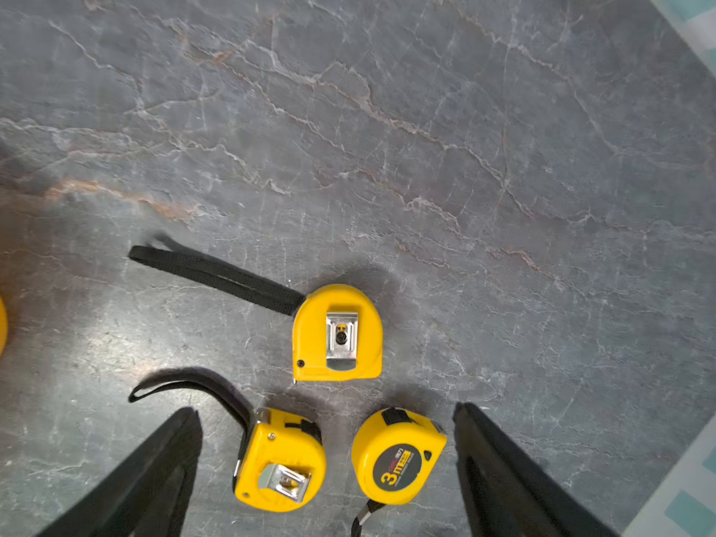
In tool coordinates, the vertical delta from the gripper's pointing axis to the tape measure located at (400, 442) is 10 cm down.
